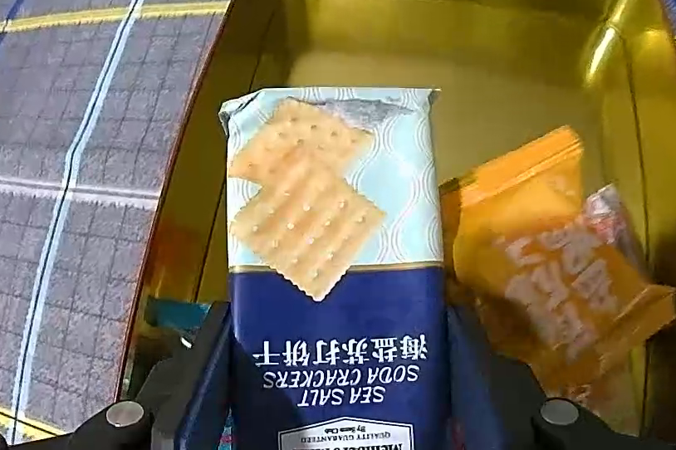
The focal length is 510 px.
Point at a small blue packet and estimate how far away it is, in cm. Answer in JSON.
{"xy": [334, 228], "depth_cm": 11.2}
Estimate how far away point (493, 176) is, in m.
0.14
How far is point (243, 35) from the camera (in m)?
0.20
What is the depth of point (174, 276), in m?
0.16
